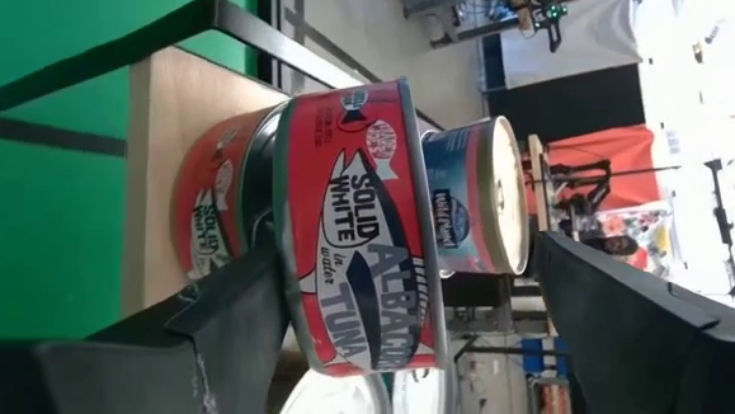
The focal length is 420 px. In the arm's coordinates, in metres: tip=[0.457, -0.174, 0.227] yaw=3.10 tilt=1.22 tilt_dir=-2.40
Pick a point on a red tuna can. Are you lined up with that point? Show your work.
Red tuna can: pixel (352, 231)
Going straight down, the gripper lands at: (8, 292)
Error right in the picture ≈ -0.026 m, ignoring height (the point only appears right of the landing spot because of the viewpoint)
Error up in the picture ≈ 0.001 m
Picture right, in the arm's axes = (cos(yaw), sin(yaw)) = (cos(3.10), sin(3.10)) = (-0.999, 0.042)
Picture up, in the arm's axes = (-sin(yaw), cos(yaw)) = (-0.042, -0.999)
Move = error right × picture right + error up × picture up = -0.026 × (-0.999, 0.042) + 0.001 × (-0.042, -0.999) = (0.026, -0.002) m
New position = tip + move = (0.457, -0.174) + (0.026, -0.002) = (0.483, -0.176) m
Length of the move = √(0.026² + (-0.002)²) = 0.026 m
Lined up (within 0.02 m)? 0.026 ≥ 0.02, so no
